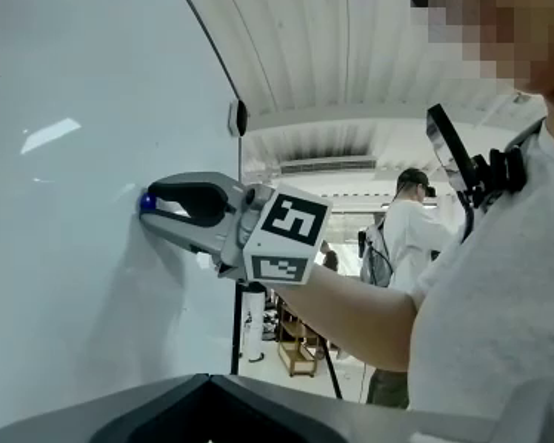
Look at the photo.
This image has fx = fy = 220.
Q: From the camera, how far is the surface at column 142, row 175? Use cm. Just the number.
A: 23.8
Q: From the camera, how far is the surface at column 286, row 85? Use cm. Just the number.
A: 238.4
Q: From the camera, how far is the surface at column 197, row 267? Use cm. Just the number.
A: 37.8
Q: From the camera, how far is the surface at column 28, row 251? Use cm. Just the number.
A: 9.1
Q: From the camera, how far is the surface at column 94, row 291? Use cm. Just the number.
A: 14.7
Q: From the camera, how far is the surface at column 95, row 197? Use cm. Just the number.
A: 16.3
